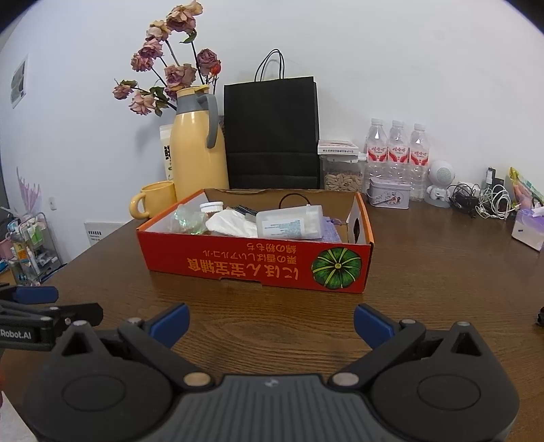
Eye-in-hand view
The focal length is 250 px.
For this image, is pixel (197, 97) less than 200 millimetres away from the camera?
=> Nope
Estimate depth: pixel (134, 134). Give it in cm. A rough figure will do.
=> Roughly 82 centimetres from the viewpoint.
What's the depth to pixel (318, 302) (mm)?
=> Depth: 294 millimetres.
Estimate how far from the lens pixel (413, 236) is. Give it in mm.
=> The camera is 439 millimetres from pixel (413, 236).
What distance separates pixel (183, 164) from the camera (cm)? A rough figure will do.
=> 54 centimetres or so.
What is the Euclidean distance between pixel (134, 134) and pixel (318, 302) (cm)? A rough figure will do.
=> Close to 94 centimetres.
